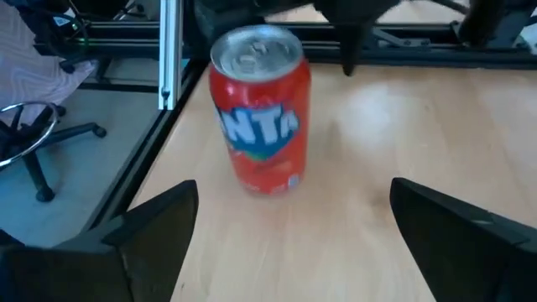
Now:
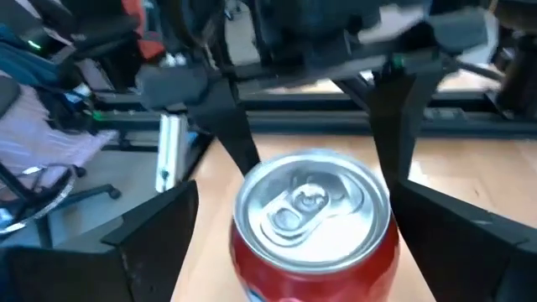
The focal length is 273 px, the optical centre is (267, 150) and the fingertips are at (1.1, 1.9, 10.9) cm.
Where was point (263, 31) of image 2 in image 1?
out of view
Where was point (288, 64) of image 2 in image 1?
out of view
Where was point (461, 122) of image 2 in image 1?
[424, 49]
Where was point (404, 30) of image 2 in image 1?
out of view
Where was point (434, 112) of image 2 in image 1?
[405, 42]
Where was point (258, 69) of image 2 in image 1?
out of view
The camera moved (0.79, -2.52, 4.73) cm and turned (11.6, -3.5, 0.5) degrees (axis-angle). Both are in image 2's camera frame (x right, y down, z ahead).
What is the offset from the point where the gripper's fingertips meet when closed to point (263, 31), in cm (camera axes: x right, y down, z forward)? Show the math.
Same point in image 1: out of view, so can't triangulate
Depth by eye ≈ 13.4 cm
Right of the camera = (x - centre x) × depth / focal length = (263 - 267) × 13.4 / 273 = -0.2 cm
Down from the camera = (y - centre y) × depth / focal length = (31 - 150) × 13.4 / 273 = -5.8 cm
Offset = (right, down, depth) - fingertips = (-0.2, -5.8, 13.4) - (1.1, 1.9, 10.9) = (-1.3, -7.7, 2.5) cm
Would closing now pinch that exact spot? no
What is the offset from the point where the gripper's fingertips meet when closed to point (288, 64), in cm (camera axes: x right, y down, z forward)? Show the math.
Same point in image 1: out of view, so can't triangulate
Depth by eye ≈ 14.7 cm
Right of the camera = (x - centre x) × depth / focal length = (288 - 267) × 14.7 / 273 = 1.1 cm
Down from the camera = (y - centre y) × depth / focal length = (64 - 150) × 14.7 / 273 = -4.6 cm
Offset = (right, down, depth) - fingertips = (1.1, -4.6, 14.7) - (1.1, 1.9, 10.9) = (0.0, -6.5, 3.8) cm
Would closing now pinch that exact spot? no
